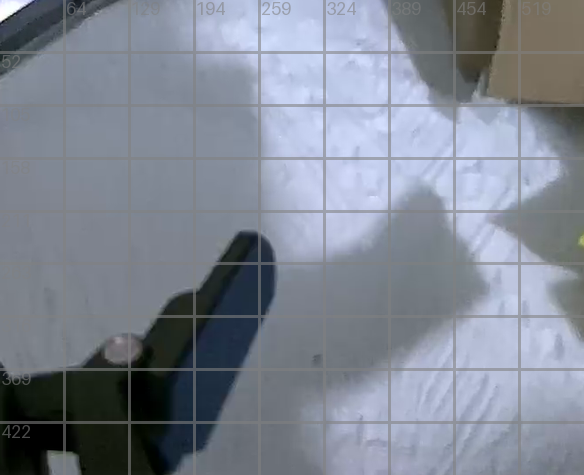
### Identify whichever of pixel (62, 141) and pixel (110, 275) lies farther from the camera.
pixel (62, 141)

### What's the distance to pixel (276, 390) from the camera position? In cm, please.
16.8

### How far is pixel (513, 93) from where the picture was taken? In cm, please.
18.5

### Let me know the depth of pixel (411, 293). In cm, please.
18.2

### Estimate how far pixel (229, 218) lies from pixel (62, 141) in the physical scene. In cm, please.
8.4

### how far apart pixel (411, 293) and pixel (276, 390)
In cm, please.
5.7

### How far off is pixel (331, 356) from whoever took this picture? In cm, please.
17.2

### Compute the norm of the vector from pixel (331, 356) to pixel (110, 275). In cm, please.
8.1

